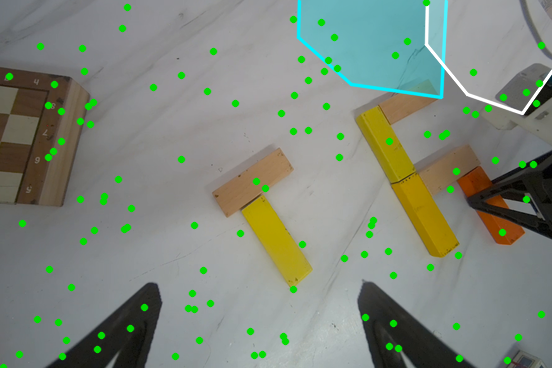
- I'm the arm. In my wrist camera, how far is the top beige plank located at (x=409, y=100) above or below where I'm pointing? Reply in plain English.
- Seen from the wrist camera, the top beige plank located at (x=409, y=100) sits off the gripper axis vertically, at 48 millimetres up.
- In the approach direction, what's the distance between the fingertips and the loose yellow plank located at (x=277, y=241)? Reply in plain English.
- The loose yellow plank located at (x=277, y=241) lies ahead of the gripper tips, along the gripper axis, by 103 millimetres.
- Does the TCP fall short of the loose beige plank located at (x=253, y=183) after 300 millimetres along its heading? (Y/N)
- N
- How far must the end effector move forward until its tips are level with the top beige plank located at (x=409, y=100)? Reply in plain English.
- To be level with the top beige plank located at (x=409, y=100), the gripper must still advance 223 millimetres.
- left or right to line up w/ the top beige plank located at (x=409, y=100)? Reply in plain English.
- To bring the tool in line with the top beige plank located at (x=409, y=100), nudge it right.
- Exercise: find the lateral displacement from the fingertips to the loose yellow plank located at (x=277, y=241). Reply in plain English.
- The TCP must translate sideways to align with the loose yellow plank located at (x=277, y=241), by 17 millimetres right.
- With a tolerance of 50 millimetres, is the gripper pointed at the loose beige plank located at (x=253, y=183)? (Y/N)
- Y
